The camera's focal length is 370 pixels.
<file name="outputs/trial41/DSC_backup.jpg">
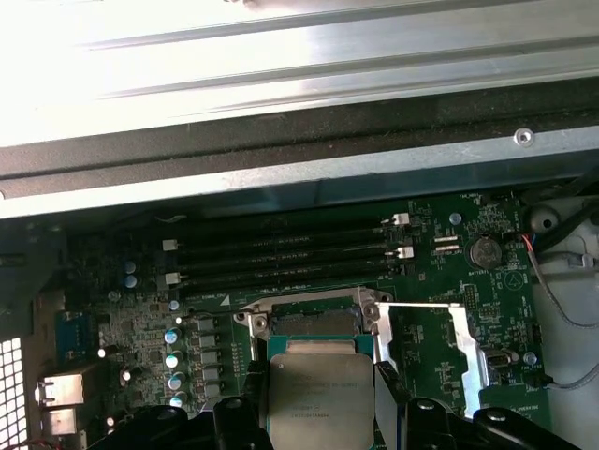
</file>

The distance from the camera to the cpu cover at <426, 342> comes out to 237 mm.
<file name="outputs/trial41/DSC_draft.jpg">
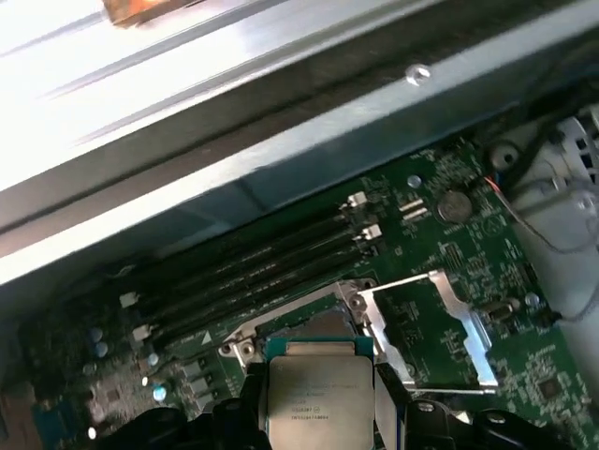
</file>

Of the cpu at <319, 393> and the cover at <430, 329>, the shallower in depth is the cpu.
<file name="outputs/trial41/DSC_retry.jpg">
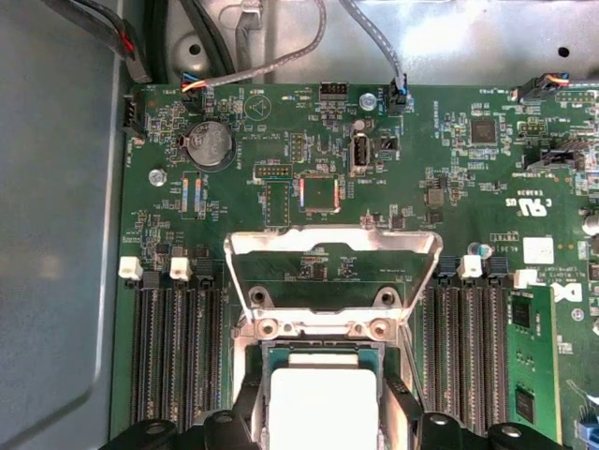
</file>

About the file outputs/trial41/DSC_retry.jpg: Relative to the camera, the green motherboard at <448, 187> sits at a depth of 164 mm.
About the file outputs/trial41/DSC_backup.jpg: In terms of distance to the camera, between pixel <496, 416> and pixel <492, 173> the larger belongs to pixel <492, 173>.
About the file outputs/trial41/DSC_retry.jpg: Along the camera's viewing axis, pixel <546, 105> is 167 mm out.
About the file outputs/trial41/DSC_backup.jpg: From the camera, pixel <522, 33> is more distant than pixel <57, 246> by 67 mm.
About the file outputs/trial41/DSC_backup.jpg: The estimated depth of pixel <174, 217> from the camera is 222 mm.
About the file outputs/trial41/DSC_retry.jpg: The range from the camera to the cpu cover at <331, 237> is 161 mm.
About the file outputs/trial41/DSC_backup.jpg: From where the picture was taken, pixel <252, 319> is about 234 mm away.
